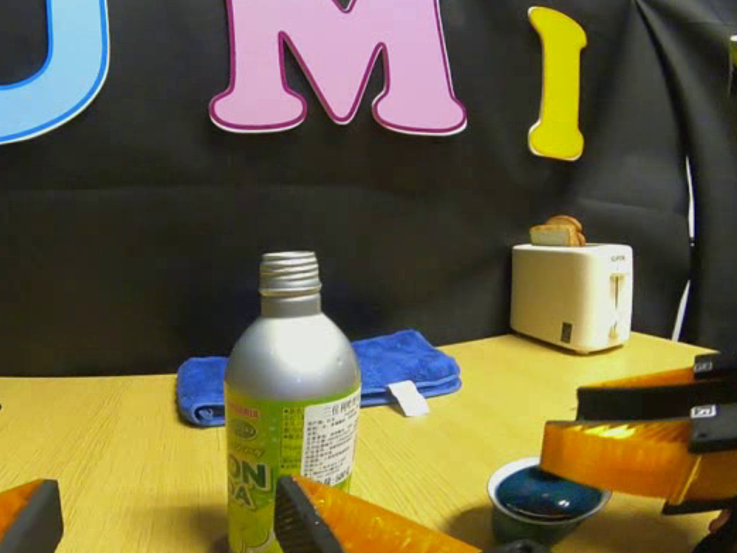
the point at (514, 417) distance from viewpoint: 43.2 centimetres
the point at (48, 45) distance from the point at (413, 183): 47.1 centimetres
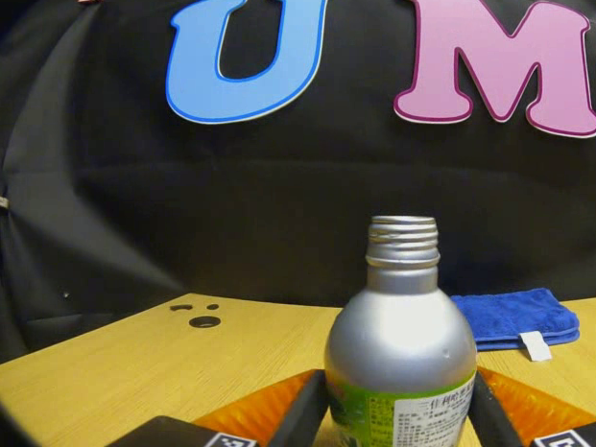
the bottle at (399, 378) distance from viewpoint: 8.4 centimetres
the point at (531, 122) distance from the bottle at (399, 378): 44.3 centimetres
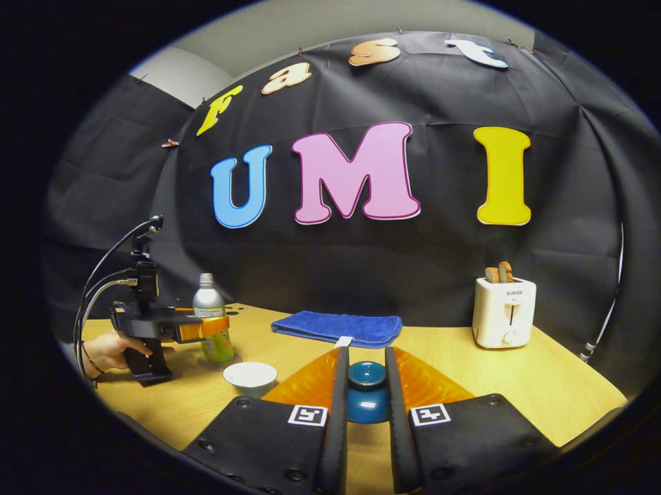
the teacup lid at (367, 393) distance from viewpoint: 8.6 centimetres
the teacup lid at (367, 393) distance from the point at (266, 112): 101.5 centimetres
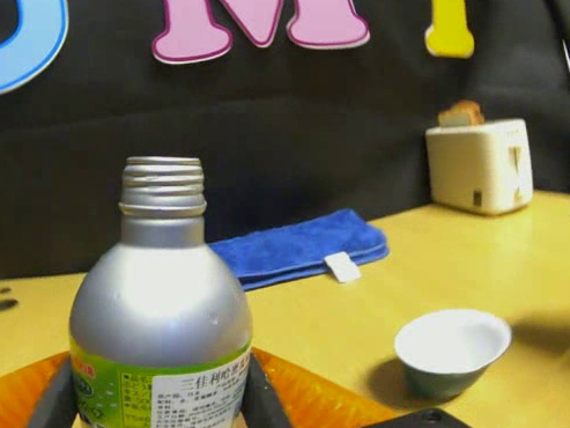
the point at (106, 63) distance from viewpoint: 39.8 centimetres
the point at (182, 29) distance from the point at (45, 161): 28.0 centimetres
